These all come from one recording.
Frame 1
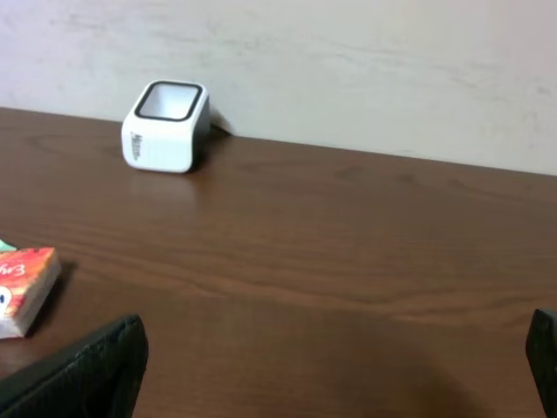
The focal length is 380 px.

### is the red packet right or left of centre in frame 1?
left

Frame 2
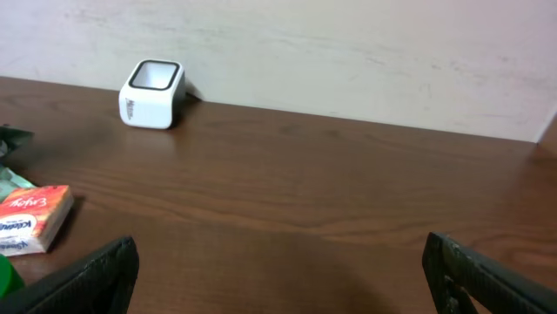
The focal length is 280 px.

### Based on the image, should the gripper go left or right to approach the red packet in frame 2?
left

